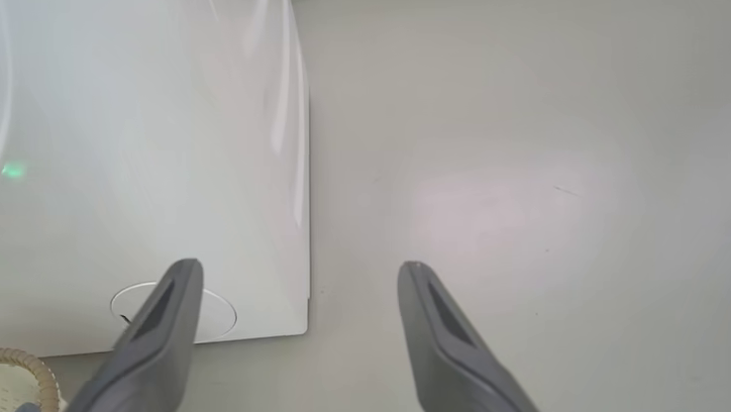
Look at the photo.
which nearer the washing machine at pixel column 124, row 84 vs the spot at column 247, row 114: washing machine at pixel column 124, row 84
the spot at column 538, row 54 vs the spot at column 281, row 240 closest: spot at column 281, row 240
the spot at column 618, row 401 ↔ the washing machine at pixel column 124, row 84 distance (cm): 42.5
sensor-to-spot at column 600, row 226 distance (cm): 53.5
